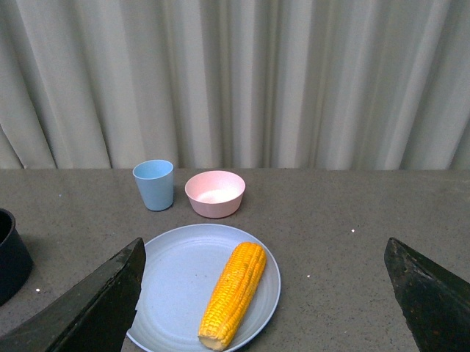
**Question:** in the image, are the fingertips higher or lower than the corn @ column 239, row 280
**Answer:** higher

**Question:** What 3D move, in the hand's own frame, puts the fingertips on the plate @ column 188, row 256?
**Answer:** 3.3 in left / 10.6 in down / 10.5 in forward

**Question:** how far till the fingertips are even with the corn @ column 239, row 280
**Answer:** 7.1 in

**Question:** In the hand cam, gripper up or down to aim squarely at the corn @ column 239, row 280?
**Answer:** down

